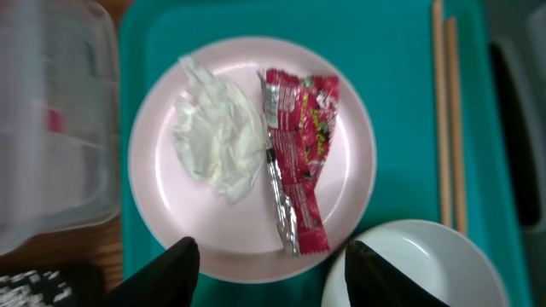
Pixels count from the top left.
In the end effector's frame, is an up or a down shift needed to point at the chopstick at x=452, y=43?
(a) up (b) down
a
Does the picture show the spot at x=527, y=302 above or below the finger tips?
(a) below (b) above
a
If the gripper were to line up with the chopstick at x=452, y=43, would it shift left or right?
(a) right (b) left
a
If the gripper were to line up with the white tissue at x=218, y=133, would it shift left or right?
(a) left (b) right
a
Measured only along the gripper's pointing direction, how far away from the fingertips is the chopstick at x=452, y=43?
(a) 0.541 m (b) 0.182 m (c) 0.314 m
b
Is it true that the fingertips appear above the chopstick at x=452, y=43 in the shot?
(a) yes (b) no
b
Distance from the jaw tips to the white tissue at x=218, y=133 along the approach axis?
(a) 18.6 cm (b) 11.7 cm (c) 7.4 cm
b
